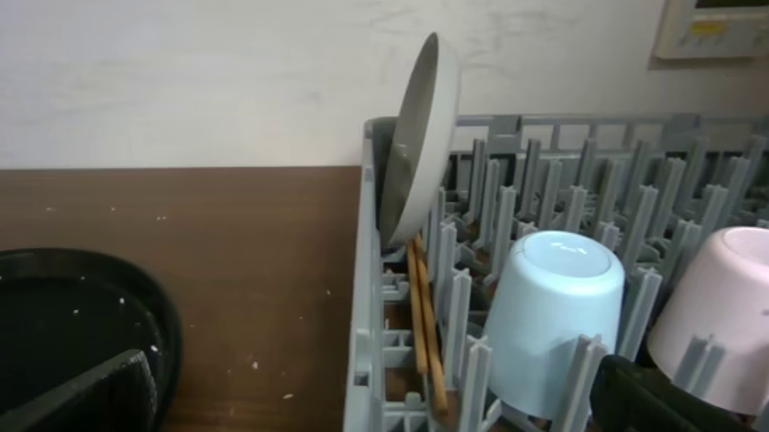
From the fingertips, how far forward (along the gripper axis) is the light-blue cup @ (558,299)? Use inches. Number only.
4.4

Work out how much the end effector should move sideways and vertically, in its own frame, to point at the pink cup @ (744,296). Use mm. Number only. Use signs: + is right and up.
[+190, -63]

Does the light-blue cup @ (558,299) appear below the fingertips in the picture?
no

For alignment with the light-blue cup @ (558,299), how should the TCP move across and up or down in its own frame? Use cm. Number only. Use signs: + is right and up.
[+9.3, -6.0]

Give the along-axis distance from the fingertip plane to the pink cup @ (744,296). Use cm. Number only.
11.8

